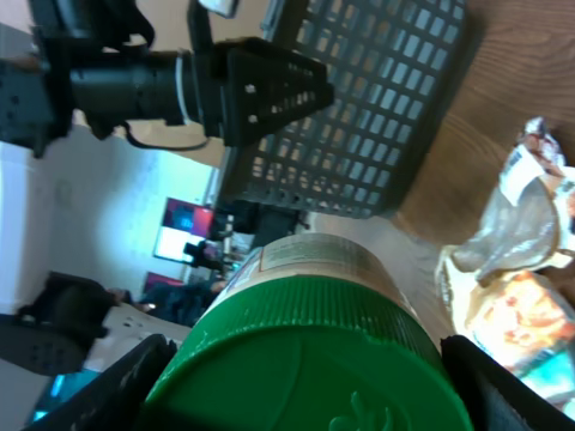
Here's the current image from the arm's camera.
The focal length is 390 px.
Which one is more in the foreground, the spot at pixel (117, 253) or the spot at pixel (393, 269)?

The spot at pixel (393, 269)

I need to know: is the spot at pixel (427, 34) nearer the camera than the spot at pixel (554, 394) is? Yes or no?

No

I need the actual distance from the spot at pixel (361, 61) to the spot at pixel (427, 34), not the on-screen one.

9 cm

In this picture, how far from the camera is the spot at pixel (343, 150)?

54 cm

From where this photo was taken, how far away is the spot at pixel (78, 337)?

42 cm

